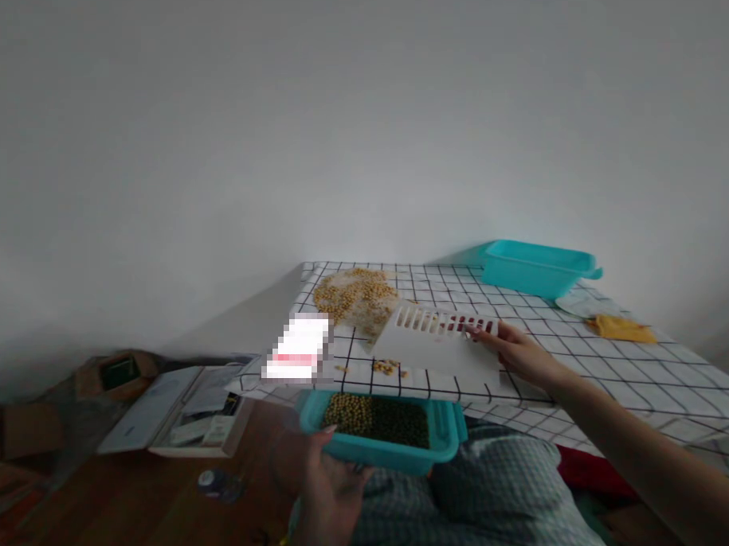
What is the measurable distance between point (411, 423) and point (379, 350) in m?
0.161

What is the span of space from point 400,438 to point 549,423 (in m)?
0.261

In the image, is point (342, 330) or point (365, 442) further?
point (342, 330)

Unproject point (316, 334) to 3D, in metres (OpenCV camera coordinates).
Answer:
(-0.077, 0.132, 0.400)

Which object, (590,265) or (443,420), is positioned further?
(590,265)

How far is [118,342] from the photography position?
108.8 cm

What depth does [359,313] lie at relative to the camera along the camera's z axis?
1.500 ft

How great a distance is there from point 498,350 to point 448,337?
0.064 meters

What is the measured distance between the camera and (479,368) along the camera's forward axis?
1.151 ft

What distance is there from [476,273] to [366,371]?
0.440m

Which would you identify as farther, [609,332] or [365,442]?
[609,332]

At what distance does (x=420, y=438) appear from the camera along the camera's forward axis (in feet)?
1.187

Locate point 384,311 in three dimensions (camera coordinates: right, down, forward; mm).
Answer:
(35, 94, 453)

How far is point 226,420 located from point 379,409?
739 mm

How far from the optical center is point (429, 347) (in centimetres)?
36.6

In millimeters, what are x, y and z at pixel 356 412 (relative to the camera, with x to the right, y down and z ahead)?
(-13, 296, 396)

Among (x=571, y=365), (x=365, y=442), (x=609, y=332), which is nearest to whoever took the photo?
(x=365, y=442)

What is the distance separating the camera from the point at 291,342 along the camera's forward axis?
1.270ft

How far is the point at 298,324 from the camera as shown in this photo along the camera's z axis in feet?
1.349

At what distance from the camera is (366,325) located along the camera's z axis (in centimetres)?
43.8

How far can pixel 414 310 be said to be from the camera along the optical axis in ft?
1.236

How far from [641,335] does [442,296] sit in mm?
322

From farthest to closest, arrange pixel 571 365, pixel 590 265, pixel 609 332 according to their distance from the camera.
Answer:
pixel 590 265, pixel 609 332, pixel 571 365
